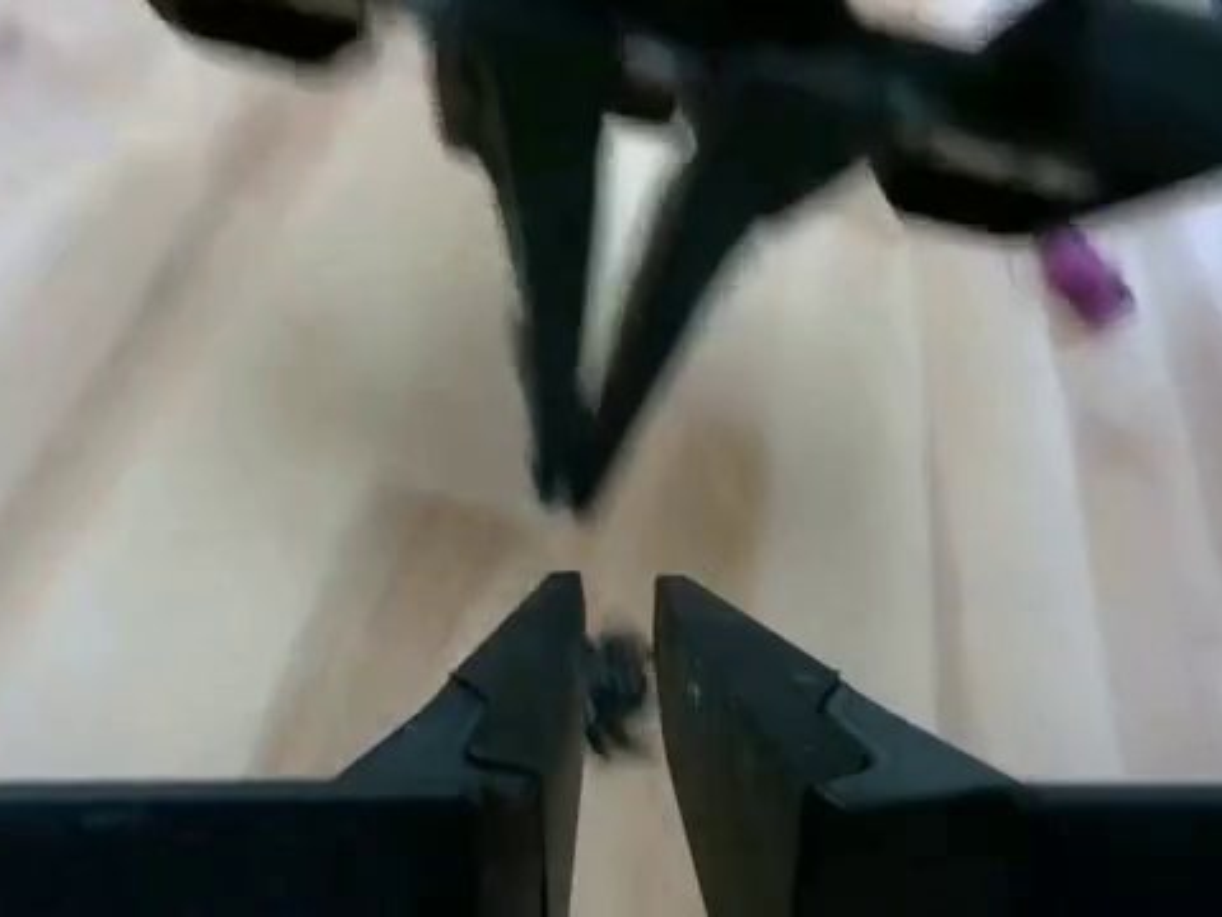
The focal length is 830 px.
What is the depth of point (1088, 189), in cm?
14.7
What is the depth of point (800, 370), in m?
0.22
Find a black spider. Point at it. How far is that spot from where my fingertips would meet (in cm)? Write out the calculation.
Where the fingertips would meet: at (623, 610), depth ~ 11.0 cm
Black spider: at (617, 653), depth ~ 16.4 cm
Forward = object depth - fingertip depth = 16.4 - 11.0 = 5.4 cm
Right of the fingertips ~ 0.4 cm
Down from the fingertips ~ 1.8 cm
Distance = sqrt(forward**2 + right**2 + down**2) = sqrt(5.4**2 + 0.4**2 + 1.8**2) = 5.7 cm
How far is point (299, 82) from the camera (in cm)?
22.6
